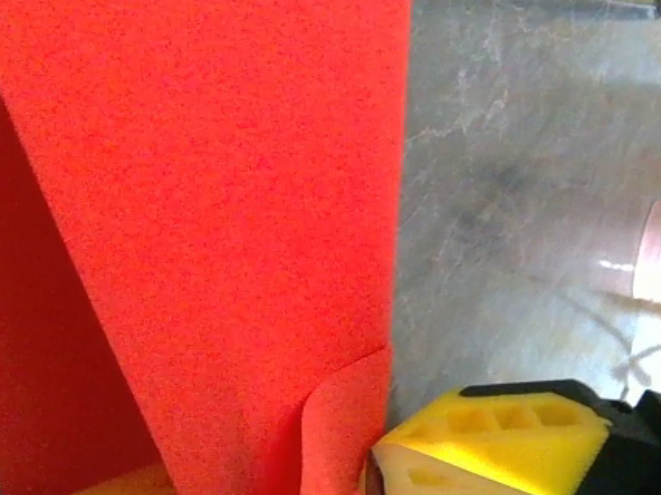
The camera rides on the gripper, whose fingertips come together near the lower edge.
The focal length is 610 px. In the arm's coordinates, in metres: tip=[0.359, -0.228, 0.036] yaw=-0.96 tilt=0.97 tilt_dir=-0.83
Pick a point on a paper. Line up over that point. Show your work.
Paper: pixel (198, 191)
Going straight down, the gripper lands at: (239, 448)
Gap right in the image ≈ -0.002 m
Gap up in the image ≈ 0.044 m
Image right, in the arm's axes = (cos(yaw), sin(yaw)) = (cos(-0.96), sin(-0.96)) = (0.574, -0.819)
Image up, in the arm's axes = (-sin(yaw), cos(yaw)) = (0.819, 0.574)
Move = gap right × image right + gap up × image up = -0.002 × (0.574, -0.819) + 0.044 × (0.819, 0.574) = (0.035, 0.027) m
New position = tip + move = (0.359, -0.228) + (0.035, 0.027) = (0.394, -0.201) m
Distance to move = √(0.035² + 0.027²) = 0.044 m
Already lined up (within 0.02 m)? 0.044 ≥ 0.02, so no
